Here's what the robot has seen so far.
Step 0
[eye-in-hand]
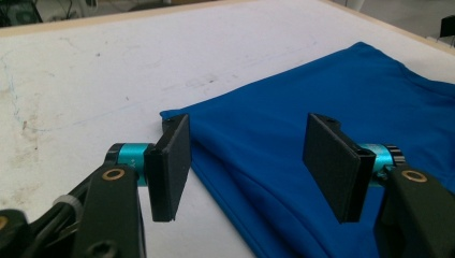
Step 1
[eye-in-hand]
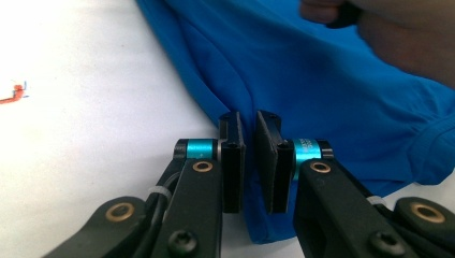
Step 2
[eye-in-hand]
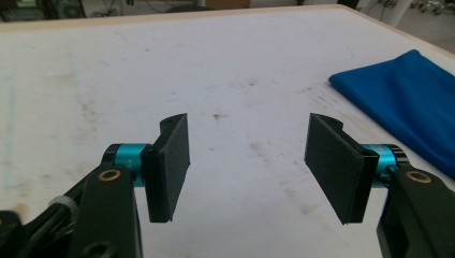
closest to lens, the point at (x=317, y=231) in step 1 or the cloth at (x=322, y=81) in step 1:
point at (x=317, y=231) in step 1
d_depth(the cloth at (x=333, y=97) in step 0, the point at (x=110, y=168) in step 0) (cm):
20.1
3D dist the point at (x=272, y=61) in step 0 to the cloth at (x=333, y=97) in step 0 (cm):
9.9
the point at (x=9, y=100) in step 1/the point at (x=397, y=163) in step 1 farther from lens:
point at (x=397, y=163) in step 1
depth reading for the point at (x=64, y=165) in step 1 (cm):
9.0
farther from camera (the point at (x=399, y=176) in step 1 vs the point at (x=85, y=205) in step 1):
point at (x=399, y=176) in step 1
